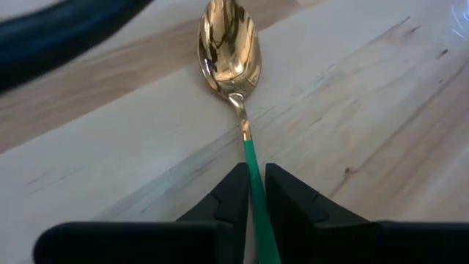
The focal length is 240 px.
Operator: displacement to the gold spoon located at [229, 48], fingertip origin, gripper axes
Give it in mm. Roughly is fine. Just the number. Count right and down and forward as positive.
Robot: [-14, -55, 31]
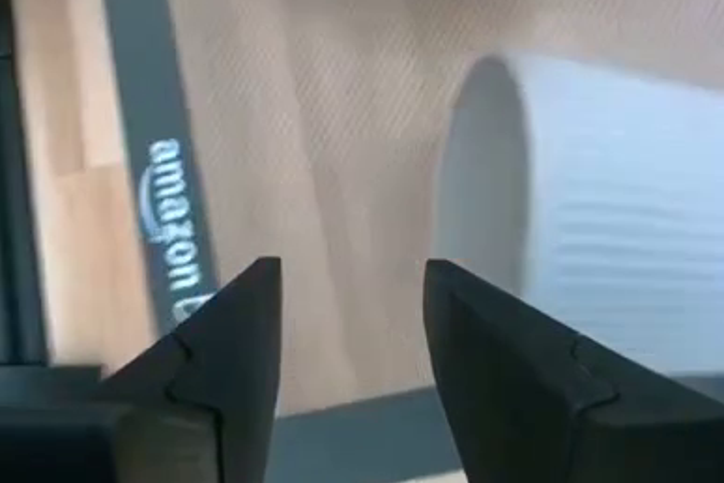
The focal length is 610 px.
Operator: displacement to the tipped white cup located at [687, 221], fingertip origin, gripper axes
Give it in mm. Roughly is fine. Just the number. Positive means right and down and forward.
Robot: [72, -2, 22]
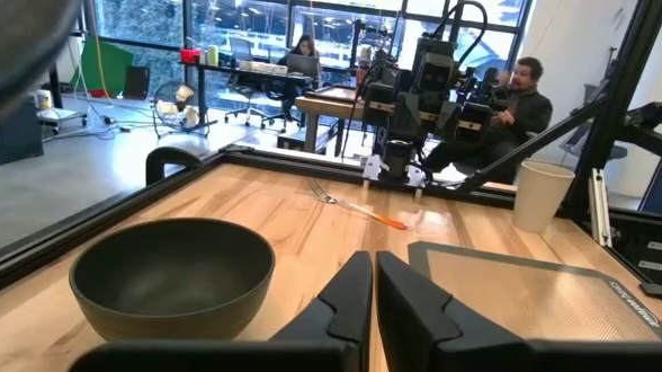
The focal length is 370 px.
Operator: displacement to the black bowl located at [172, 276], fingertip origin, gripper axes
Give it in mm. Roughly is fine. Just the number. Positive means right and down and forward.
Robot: [-177, 132, 216]
